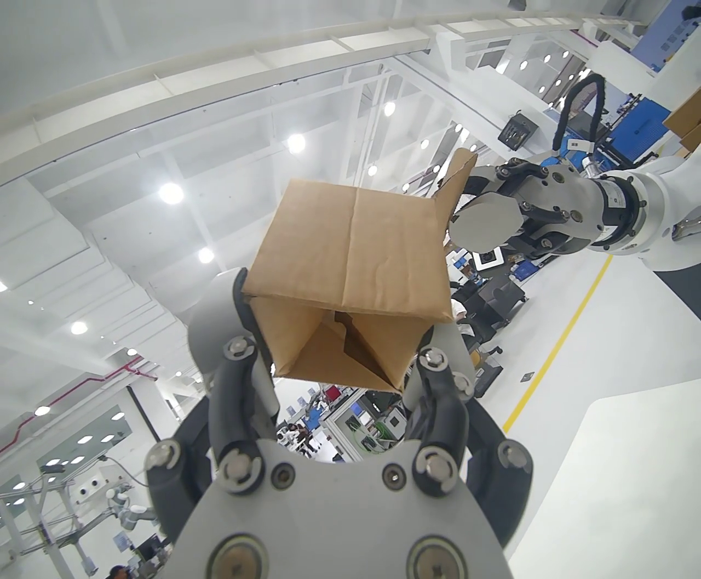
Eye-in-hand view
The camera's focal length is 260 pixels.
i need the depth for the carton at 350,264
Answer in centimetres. About 11 cm.
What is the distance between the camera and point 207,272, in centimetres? About 480 cm.
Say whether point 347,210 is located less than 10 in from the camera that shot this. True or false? True.
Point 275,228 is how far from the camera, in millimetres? About 122 mm.
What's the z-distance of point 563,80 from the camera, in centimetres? About 560 cm.
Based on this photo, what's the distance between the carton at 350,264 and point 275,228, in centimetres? About 4 cm.
